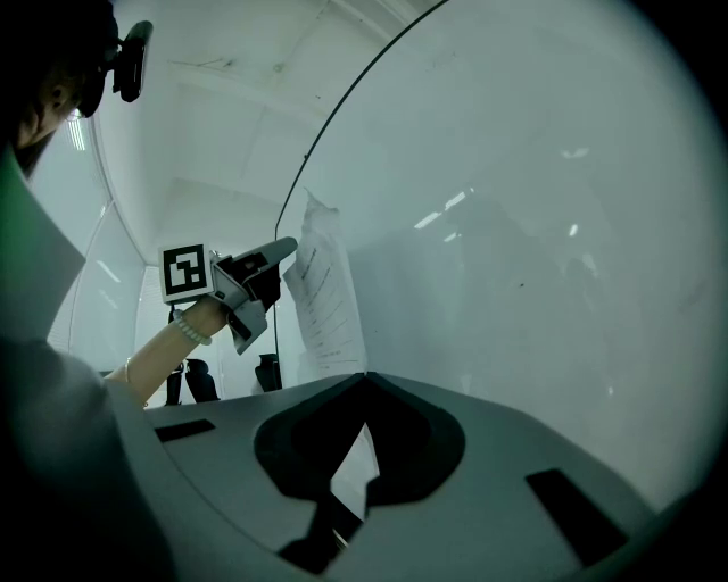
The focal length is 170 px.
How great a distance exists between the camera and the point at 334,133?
0.30 m

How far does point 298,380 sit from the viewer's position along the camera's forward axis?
36.2 cm

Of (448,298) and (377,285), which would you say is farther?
(377,285)

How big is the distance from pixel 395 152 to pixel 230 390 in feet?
9.27

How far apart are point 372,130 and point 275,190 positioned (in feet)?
10.20

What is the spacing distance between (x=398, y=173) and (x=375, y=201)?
3.9cm

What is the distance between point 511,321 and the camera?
7.8 cm

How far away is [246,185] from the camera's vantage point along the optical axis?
2.22 m

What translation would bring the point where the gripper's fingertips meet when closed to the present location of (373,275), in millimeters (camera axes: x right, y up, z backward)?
(15, 66, -65)

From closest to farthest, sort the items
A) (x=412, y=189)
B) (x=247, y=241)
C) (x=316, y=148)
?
1. (x=412, y=189)
2. (x=316, y=148)
3. (x=247, y=241)

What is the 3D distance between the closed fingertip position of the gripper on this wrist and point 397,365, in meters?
0.05

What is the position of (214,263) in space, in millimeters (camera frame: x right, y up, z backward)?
(-183, 31, -167)

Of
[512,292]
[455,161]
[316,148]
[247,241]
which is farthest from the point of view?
[247,241]

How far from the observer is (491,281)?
0.09 metres

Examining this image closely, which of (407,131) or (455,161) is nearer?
(455,161)

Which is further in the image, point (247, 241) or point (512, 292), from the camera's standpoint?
point (247, 241)

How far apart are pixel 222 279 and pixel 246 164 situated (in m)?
2.92

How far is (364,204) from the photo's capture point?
19.2 centimetres

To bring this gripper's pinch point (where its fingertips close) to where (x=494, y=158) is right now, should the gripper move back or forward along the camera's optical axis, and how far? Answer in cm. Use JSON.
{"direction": "back", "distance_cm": 2.4}

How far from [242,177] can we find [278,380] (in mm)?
3022

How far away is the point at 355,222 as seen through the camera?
202 millimetres

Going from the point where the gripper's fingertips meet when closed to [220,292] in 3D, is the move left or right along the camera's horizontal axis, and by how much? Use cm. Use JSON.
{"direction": "left", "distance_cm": 16.6}

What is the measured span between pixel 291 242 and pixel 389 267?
0.17 meters

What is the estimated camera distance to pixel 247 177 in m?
2.09

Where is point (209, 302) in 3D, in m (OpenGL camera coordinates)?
(-0.195, -0.018, -0.172)

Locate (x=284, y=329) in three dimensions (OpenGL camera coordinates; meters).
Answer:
(-0.235, -0.119, -0.467)

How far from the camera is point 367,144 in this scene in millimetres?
199
